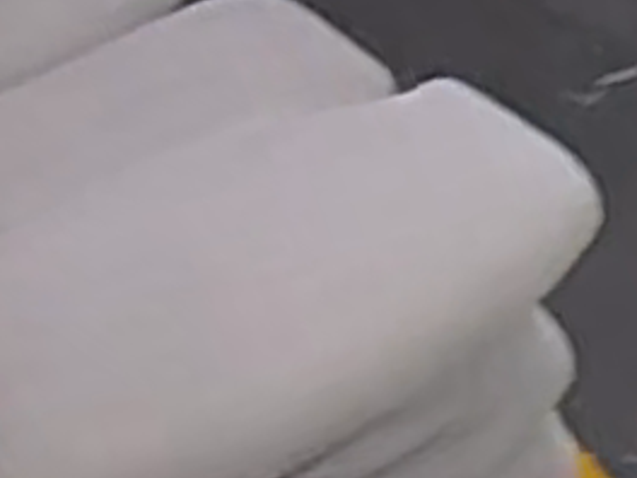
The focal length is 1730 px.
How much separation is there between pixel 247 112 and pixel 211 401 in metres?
0.275

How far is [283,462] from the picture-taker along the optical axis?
0.944 m

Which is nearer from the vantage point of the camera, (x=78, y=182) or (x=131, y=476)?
(x=131, y=476)

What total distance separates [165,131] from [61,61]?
4.54 inches

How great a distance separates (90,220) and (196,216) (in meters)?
0.066

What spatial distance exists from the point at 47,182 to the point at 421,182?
24.0 centimetres

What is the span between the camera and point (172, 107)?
1174mm

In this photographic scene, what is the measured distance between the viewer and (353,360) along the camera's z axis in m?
0.969

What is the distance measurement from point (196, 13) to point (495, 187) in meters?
0.318

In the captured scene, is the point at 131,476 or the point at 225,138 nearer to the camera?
the point at 131,476

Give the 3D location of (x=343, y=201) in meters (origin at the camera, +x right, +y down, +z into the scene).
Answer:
(0.016, -0.023, 1.058)

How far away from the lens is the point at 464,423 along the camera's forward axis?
1029mm

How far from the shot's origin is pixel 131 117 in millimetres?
1155

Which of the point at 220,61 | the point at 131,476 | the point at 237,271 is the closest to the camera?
the point at 131,476

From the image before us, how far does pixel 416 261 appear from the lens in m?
1.003

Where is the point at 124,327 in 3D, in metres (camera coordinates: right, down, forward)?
(-0.113, 0.051, 1.003)

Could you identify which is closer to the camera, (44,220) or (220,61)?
(44,220)

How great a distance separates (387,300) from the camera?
0.989 metres

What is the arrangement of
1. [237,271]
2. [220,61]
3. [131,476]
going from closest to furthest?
1. [131,476]
2. [237,271]
3. [220,61]

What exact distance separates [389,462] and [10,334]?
0.759ft

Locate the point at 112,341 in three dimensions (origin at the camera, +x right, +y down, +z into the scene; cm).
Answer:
(-11.8, 5.9, 99.4)

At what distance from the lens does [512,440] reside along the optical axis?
1.063m

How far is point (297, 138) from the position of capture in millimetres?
1125
